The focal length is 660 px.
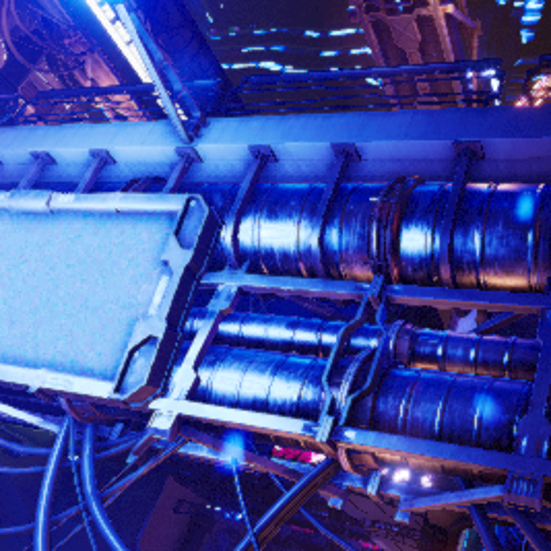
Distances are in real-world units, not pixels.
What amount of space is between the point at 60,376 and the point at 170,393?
1.44 metres

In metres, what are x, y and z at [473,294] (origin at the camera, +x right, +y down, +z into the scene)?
(2.64, 0.25, 8.39)

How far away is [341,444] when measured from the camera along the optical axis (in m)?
8.08

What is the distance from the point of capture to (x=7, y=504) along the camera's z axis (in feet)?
96.7

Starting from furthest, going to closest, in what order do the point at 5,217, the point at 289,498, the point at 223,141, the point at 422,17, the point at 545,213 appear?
the point at 422,17
the point at 5,217
the point at 223,141
the point at 289,498
the point at 545,213

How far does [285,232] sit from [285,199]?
564mm

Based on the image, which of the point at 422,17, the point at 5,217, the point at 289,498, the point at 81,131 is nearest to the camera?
the point at 289,498

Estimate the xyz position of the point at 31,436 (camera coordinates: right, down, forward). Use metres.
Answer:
(-9.36, 6.52, 28.35)

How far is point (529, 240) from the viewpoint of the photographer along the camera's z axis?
26.6ft

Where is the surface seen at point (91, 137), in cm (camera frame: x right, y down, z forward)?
(-323, -251, 1324)

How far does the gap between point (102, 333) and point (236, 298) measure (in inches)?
76.1

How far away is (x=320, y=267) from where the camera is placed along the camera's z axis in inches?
382

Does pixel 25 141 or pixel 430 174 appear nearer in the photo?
pixel 430 174

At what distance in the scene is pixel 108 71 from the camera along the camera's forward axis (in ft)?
166

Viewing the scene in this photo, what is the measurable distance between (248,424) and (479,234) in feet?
12.9

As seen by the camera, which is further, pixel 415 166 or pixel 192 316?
pixel 192 316

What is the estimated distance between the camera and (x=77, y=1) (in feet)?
157

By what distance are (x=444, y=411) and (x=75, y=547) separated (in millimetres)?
25709

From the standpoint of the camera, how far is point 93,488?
10.9 m

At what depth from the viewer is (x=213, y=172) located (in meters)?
12.3

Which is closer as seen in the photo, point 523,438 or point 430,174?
point 523,438

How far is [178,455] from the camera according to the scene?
11.6m

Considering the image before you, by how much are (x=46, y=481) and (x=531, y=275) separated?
8064mm
